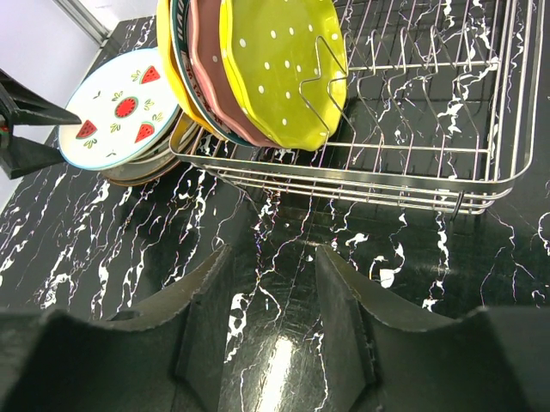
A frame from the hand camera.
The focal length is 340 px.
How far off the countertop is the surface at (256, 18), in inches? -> ~6.1 inches
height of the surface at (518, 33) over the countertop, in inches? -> ~0.0 inches
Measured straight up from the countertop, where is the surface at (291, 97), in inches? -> ~3.3 inches
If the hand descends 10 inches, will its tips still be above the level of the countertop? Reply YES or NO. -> NO
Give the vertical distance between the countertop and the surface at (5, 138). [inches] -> ~6.0 inches
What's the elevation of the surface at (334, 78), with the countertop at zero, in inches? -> ~1.4 inches
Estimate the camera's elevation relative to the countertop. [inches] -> ~13.0 inches
